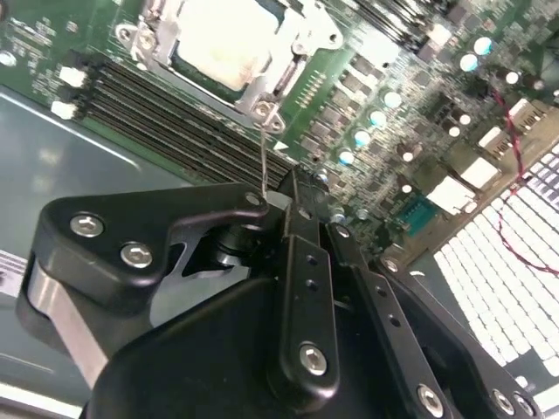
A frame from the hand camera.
[INFO] relative depth point (386, 129) wrt point (182, 201) (cm): 11.3
[INFO] point (265, 140) camera depth (cm): 21.0
[INFO] depth reading for point (15, 65) (cm): 19.1
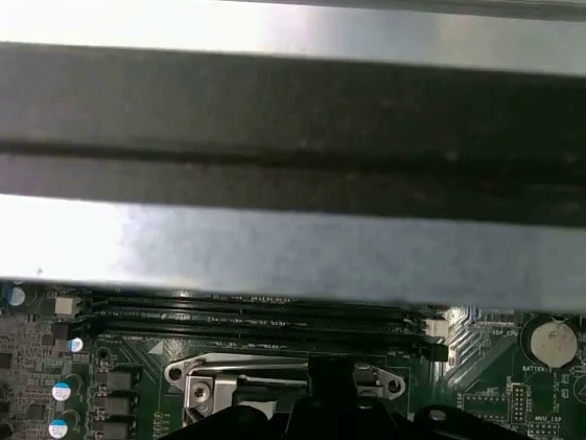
[INFO] point (172, 356) camera depth (cm): 17.9
[INFO] depth reading for point (487, 403) (cm): 17.6
